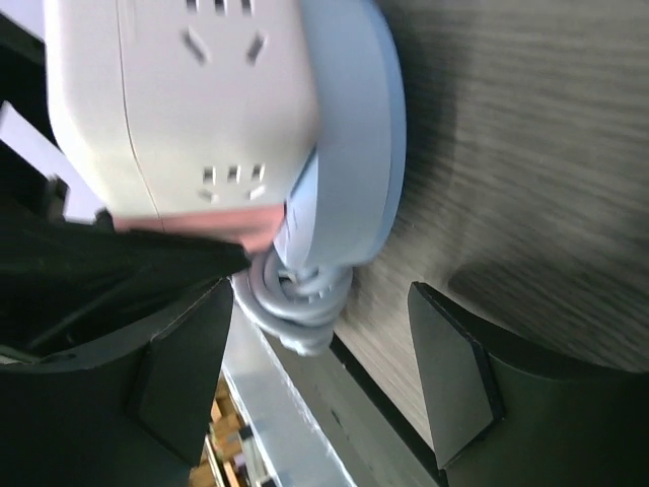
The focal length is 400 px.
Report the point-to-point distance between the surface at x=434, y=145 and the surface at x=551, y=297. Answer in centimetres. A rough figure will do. about 6 centimeters
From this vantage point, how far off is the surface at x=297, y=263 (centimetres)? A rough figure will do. about 14 centimeters
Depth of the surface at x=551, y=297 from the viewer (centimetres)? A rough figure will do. about 11 centimeters
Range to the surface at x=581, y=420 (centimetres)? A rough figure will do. about 5 centimeters
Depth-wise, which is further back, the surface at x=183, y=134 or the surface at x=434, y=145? the surface at x=434, y=145
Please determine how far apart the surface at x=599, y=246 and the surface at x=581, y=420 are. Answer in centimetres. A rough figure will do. about 6 centimeters
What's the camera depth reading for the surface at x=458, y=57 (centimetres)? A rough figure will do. about 11 centimeters
